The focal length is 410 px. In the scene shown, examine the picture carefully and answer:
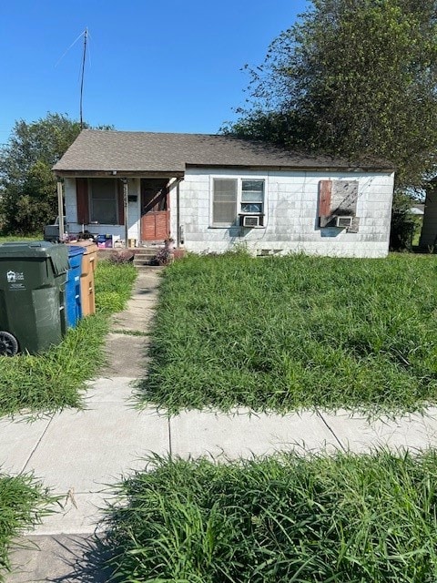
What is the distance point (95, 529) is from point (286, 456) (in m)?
1.23

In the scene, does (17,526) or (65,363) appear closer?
(17,526)

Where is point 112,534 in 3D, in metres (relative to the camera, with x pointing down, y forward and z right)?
(1.29, 2.19, -0.57)

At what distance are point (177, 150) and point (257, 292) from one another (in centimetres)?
962

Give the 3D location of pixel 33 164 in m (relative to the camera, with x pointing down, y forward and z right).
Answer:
(-7.87, 25.47, -11.49)

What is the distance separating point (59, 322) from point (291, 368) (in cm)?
264

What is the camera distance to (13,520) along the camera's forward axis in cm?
221

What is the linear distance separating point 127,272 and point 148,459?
780 centimetres

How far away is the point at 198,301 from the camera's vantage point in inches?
258

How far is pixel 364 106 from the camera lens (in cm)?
1550

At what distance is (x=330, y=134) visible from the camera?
53.7 ft

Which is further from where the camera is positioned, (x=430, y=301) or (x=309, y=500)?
(x=430, y=301)

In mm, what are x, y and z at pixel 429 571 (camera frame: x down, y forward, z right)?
(1161, 1703, 874)

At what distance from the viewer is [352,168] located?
13.9m

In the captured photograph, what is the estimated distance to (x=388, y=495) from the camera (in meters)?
2.12

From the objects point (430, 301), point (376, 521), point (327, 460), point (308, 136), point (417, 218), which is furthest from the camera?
point (417, 218)

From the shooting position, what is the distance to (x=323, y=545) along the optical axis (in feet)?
6.07

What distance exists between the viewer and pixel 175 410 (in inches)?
140

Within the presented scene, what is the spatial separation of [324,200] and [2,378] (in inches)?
478

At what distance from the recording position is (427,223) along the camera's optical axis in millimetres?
19688

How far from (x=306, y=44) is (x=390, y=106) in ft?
13.8

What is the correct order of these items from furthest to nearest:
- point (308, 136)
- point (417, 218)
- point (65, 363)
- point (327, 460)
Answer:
point (417, 218) → point (308, 136) → point (65, 363) → point (327, 460)

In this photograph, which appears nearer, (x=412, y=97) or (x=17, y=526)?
(x=17, y=526)
